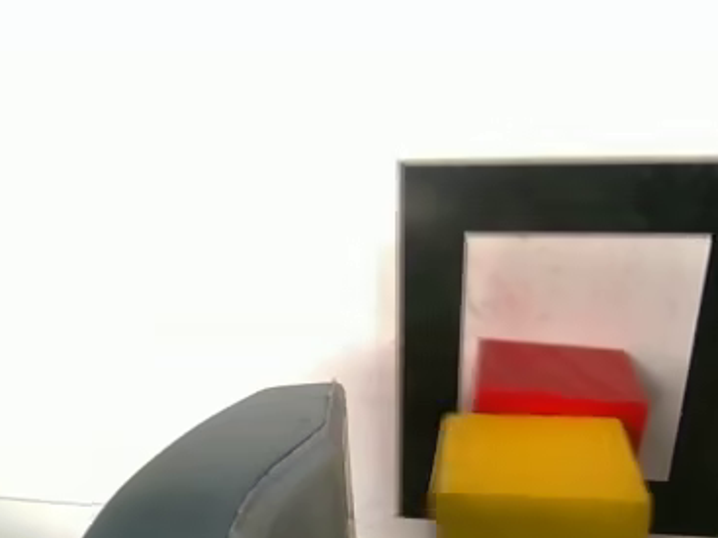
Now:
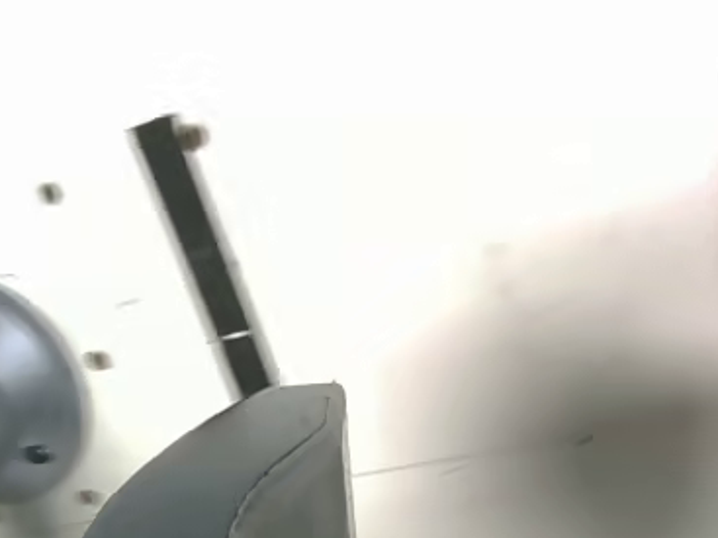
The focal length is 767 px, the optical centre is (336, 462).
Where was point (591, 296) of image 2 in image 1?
[237, 370]
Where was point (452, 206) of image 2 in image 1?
[98, 229]
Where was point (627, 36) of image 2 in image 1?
[298, 94]
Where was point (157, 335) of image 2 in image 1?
out of view
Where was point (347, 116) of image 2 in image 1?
out of view
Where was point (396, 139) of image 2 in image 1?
[40, 134]
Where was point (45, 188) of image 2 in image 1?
out of view
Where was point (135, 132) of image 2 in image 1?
out of view
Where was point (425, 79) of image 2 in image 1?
[77, 74]
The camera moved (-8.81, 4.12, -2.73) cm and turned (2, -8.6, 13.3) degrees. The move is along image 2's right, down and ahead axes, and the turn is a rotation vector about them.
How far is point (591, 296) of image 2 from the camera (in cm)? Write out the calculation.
Same point in image 1: (237, 370)
Lens distortion: small
Corrected for the turn = (237, 370) rotated by (-2, 8.6, -13.3) degrees = (337, 409)
Shift in x = 337 - 591 = -254 px
Pixels from centre = 337 - 336 = 1 px
Depth = (focal length · move right - pixels from centre · move ahead) / shift = (767 · (-8.81) - 1 · (-2.73)) / (-254) = (-6757.27 - (-2.73)) / (-254) = -6754.54 / (-254) = 26.6 cm
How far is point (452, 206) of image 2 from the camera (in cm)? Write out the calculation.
Same point in image 1: (98, 229)
Lens distortion: small
Corrected for the turn = (98, 229) rotated by (-2, 8.6, -13.3) degrees = (179, 311)
Shift in x = 179 - 452 = -273 px
Pixels from centre = 179 - 336 = -157 px
Depth = (focal length · move right - pixels from centre · move ahead) / shift = (767 · (-8.81) - (-157) · (-2.73)) / (-273) = (-6757.27 - 428.61) / (-273) = -7185.88 / (-273) = 26.3 cm
